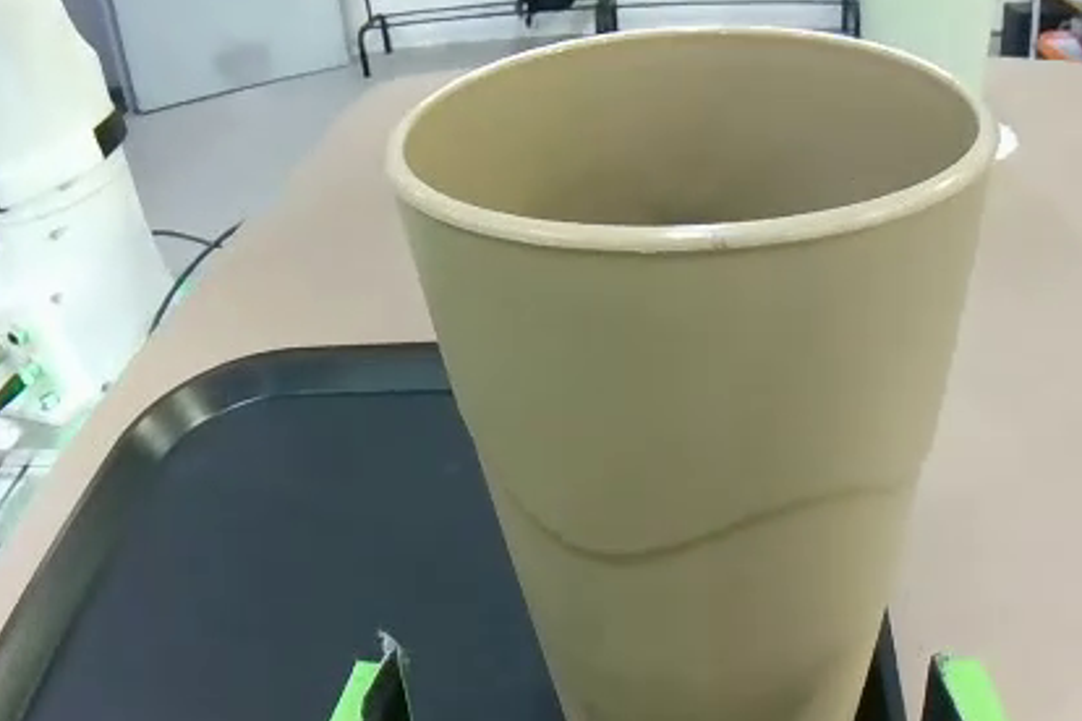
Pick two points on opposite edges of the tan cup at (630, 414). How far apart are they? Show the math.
Real span: about 6.9 cm
Edges: (451, 377), (919, 476)
Span in the image = sqrt((919 - 451)^2 + (476 - 377)^2) = 478 px
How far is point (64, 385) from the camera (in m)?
0.56
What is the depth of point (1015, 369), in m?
0.35
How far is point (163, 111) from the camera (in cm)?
363.2
